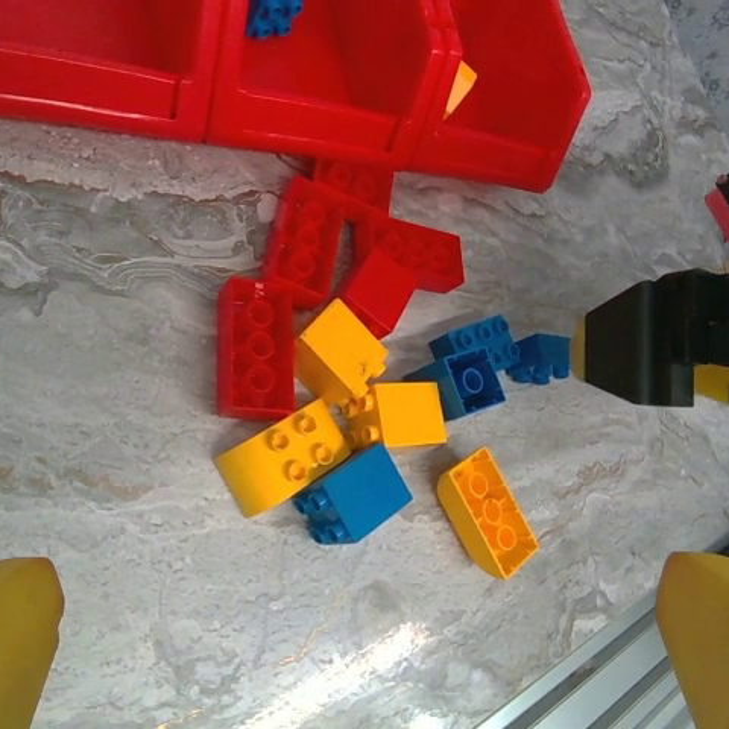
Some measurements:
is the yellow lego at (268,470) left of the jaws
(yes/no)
yes

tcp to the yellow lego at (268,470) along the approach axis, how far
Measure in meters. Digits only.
0.151

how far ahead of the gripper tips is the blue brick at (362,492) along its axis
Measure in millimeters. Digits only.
152

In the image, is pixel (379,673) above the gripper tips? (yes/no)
no

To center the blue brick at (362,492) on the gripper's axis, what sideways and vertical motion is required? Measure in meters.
right by 0.004, then down by 0.098

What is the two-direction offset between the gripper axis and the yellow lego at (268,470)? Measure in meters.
left by 0.039, then down by 0.085

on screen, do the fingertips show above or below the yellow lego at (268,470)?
below

